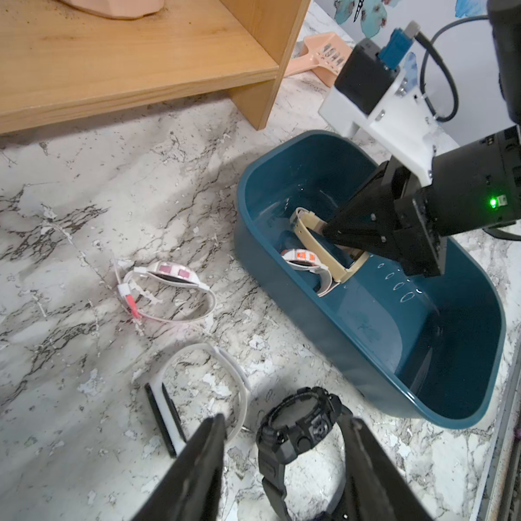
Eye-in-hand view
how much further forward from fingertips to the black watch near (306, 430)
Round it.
I'd say 5 centimetres.
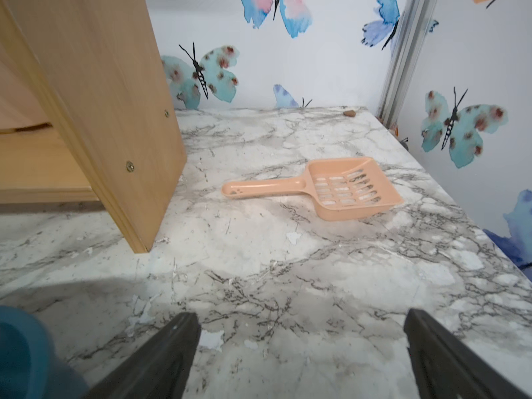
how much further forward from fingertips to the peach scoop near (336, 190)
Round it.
I'd say 19 centimetres.
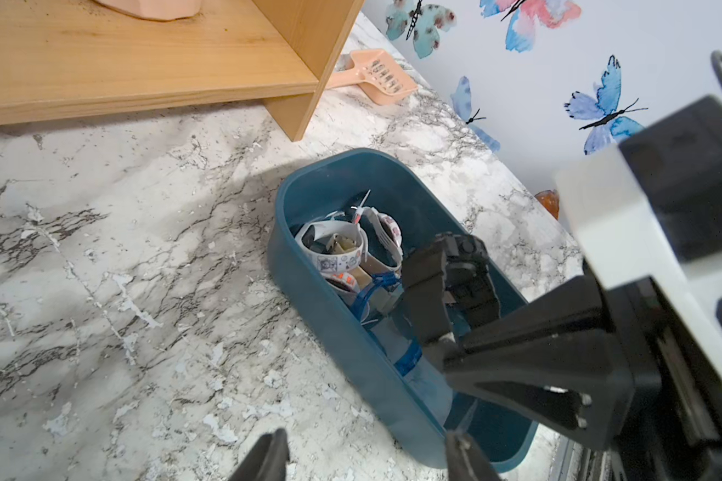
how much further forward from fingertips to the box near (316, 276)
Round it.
I'd say 14 centimetres.
